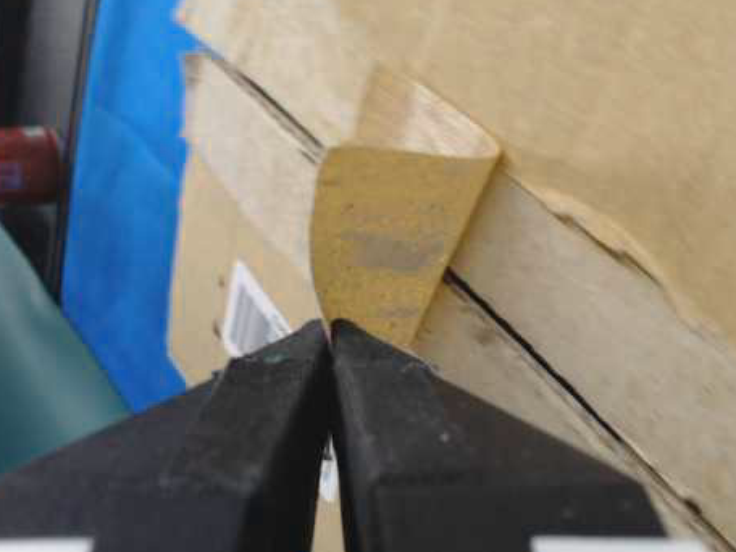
Q: At what distance from the camera does the surface at 475,315 appear? I need it in mm.
A: ~186 millimetres
Q: How far into the scene is the surface at 255,97, counting from the camera? I need it in mm.
A: ~243 millimetres
Q: whats closer to the camera the surface at 78,31 or the surface at 675,444
A: The surface at 675,444
Q: Quick check: how far is the surface at 710,289 from the surface at 475,315? I need it in mm.
A: ~52 millimetres
